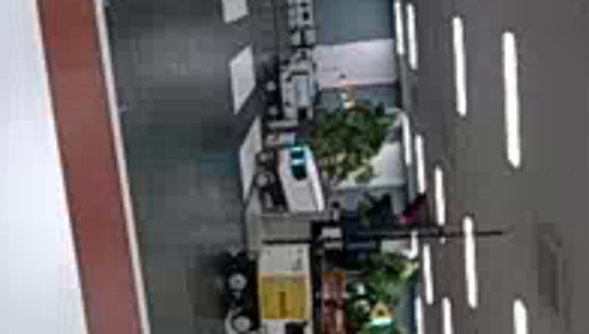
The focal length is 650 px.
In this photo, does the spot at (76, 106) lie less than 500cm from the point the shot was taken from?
Yep
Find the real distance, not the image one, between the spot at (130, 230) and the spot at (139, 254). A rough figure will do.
Around 19cm.
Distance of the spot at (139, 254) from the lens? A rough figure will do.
The depth is 337cm.
